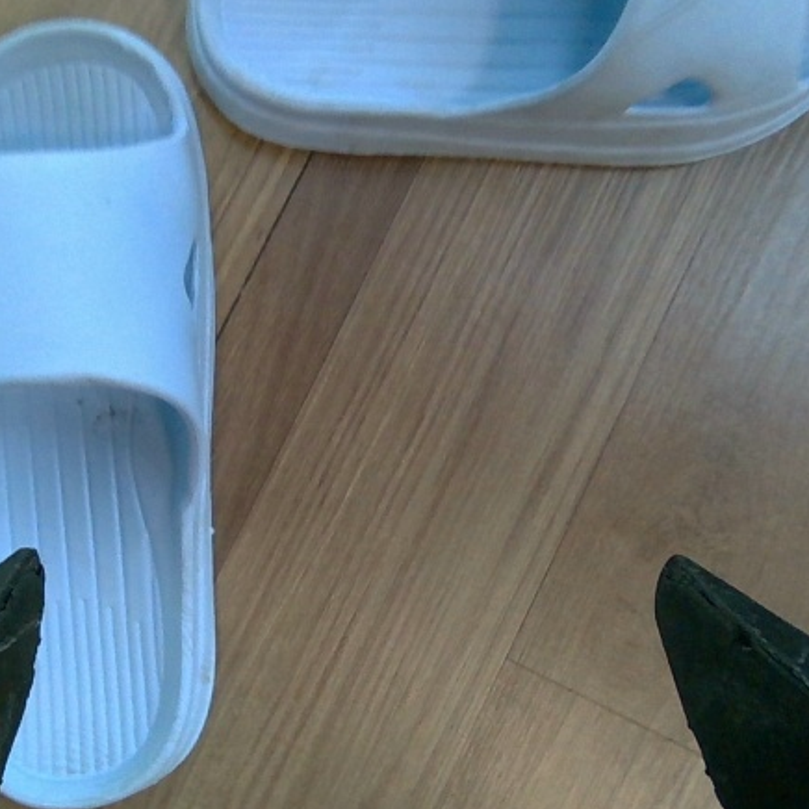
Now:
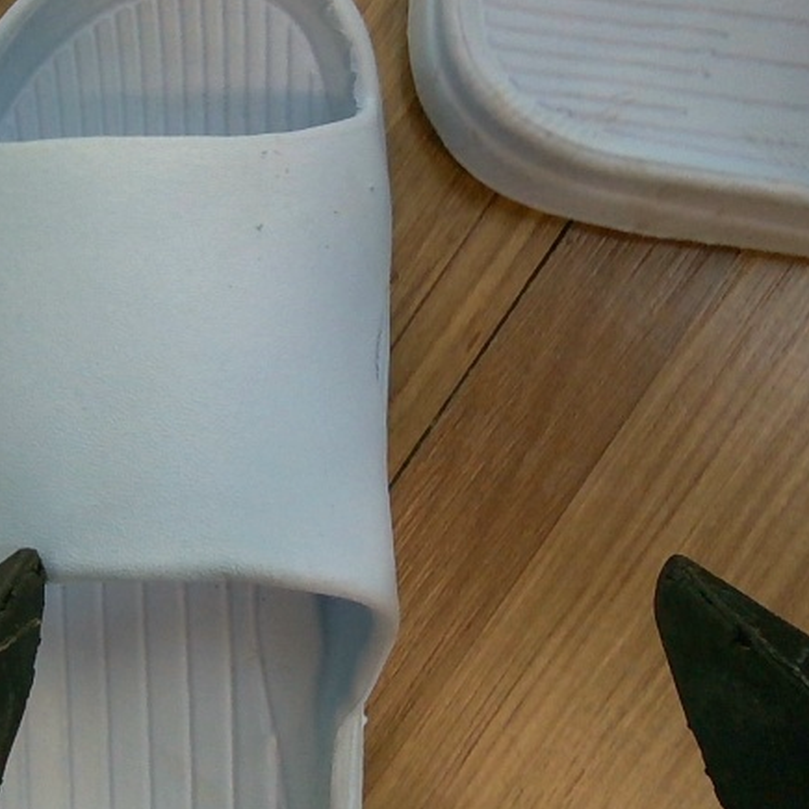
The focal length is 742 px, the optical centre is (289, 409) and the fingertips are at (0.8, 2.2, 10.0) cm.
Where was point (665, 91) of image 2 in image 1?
[346, 62]
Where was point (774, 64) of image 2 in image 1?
[411, 40]
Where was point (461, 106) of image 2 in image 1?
[223, 85]
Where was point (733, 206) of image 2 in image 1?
[398, 126]
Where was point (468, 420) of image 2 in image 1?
[264, 285]
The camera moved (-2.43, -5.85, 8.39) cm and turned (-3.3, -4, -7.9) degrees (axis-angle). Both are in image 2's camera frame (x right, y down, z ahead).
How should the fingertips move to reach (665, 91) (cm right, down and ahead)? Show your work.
Same point in image 1: (346, 62)
Lens distortion: small
With the camera's turn undone = (346, 62) rotated by (3.3, 4, 7.9) degrees = (453, 20)
Disparity in x = 453 - 665 = -212 px
Pixels from centre = 453 - 289 = 164 px
Depth = (focal length * move right - pixels from centre * move ahead) / disparity = (742 * (-2.43) - 164 * 8.39) / (-212) = (-1803.06 - 1375.96) / (-212) = -3179.02 / (-212) = 15.0 cm
Right of the camera = (x - centre x) * depth / focal length = (665 - 289) * 15.0 / 742 = 7.6 cm
Down from the camera = (y - centre y) * depth / focal length = (91 - 409) * 15.0 / 742 = -6.4 cm
Offset = (right, down, depth) - fingertips = (7.6, -6.4, 15.0) - (0.8, 2.2, 10.0) = (6.8, -8.6, 5.0) cm
Between the fingers? no
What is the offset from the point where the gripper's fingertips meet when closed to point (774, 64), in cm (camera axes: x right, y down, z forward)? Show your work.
Same point in image 1: (411, 40)
Lens distortion: small
With the camera's turn undone = (411, 40) rotated by (3.3, 4, 7.9) degrees = (525, 4)
Disparity in x = 525 - 774 = -249 px
Pixels from centre = 525 - 289 = 236 px
Depth = (focal length * move right - pixels from centre * move ahead) / disparity = (742 * (-2.43) - 236 * 8.39) / (-249) = (-1803.06 - 1980.04) / (-249) = -3783.1 / (-249) = 15.2 cm
Right of the camera ~ 10.1 cm
Down from the camera ~ -7.2 cm
Offset = (right, down, depth) - fingertips = (10.1, -7.2, 15.2) - (0.8, 2.2, 10.0) = (9.3, -9.4, 5.2) cm
Between the fingers? no
